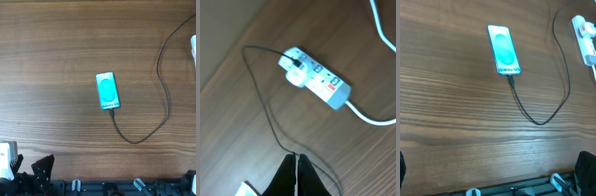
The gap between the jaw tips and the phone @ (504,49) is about 41.5 cm.
